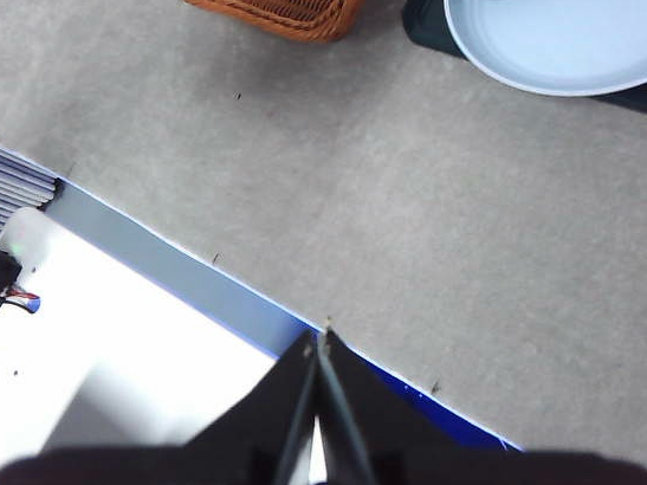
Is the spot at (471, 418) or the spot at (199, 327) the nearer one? spot at (471, 418)
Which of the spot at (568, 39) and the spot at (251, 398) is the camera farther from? spot at (568, 39)
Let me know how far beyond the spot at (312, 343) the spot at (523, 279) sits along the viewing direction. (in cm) 24.8
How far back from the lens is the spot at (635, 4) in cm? 37.5
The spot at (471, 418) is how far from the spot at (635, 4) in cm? 30.9
